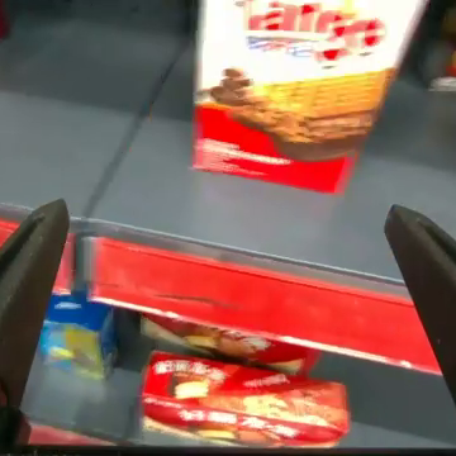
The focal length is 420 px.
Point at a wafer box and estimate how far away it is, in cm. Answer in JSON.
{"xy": [297, 88], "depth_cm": 23.7}
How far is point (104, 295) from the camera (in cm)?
25.8
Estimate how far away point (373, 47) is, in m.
0.217
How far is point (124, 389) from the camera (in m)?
0.599
